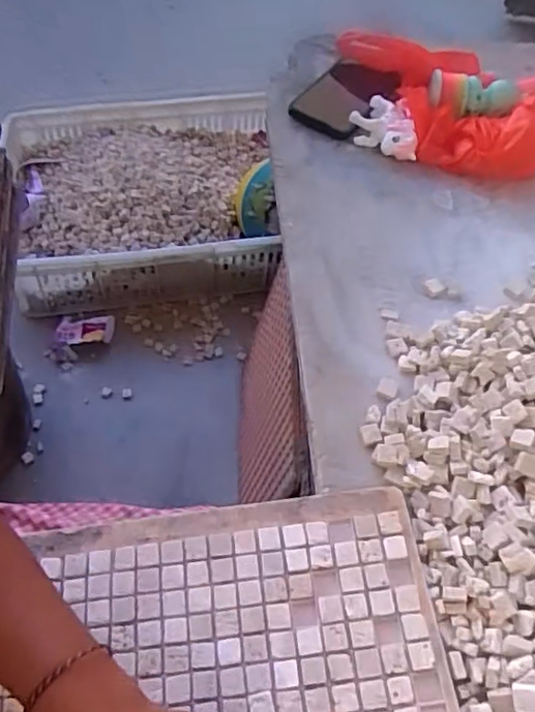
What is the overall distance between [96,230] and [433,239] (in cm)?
62.9

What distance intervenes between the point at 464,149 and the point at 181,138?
0.68 meters

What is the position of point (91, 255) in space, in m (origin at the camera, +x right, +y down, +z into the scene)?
(-0.283, -0.161, 1.005)

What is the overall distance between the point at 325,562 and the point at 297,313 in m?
0.23

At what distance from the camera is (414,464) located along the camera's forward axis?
488 mm

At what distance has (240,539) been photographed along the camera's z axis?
1.492ft

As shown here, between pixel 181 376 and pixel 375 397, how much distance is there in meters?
0.59

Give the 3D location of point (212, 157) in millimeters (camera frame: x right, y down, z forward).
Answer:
(-106, -385, 1213)

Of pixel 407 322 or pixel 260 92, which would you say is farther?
pixel 260 92

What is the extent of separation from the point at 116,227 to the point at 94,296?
0.13 m

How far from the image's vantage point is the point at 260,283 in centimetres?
114.8

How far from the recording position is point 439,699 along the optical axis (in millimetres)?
398

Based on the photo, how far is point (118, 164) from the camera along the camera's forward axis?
3.608ft

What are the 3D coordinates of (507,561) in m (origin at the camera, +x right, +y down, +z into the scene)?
(0.160, 0.137, 0.428)

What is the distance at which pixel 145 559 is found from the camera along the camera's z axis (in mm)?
448

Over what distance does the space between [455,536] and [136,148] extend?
92.4 cm

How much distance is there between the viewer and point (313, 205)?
643 millimetres

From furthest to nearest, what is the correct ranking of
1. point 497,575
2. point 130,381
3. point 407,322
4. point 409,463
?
1. point 130,381
2. point 407,322
3. point 409,463
4. point 497,575

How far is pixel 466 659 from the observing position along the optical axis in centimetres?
41.5

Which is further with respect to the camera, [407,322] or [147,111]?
[147,111]

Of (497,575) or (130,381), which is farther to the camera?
(130,381)

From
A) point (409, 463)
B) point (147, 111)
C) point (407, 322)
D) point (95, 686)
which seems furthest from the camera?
point (147, 111)

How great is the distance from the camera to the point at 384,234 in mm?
632
